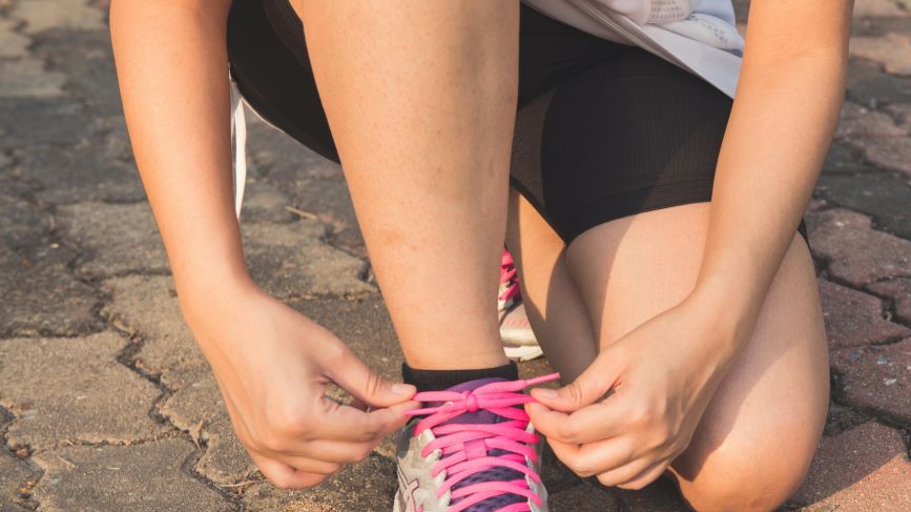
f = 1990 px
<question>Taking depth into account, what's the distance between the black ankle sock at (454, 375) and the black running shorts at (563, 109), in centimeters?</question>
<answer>25.1 cm</answer>
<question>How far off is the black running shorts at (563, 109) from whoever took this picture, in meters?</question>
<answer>1.257 m</answer>
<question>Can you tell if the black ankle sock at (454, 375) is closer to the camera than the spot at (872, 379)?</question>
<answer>Yes</answer>
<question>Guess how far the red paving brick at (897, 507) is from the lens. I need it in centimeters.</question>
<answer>118.5 cm</answer>
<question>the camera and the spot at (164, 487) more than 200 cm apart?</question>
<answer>No</answer>
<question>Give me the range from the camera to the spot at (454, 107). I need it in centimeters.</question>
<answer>105.0 cm</answer>
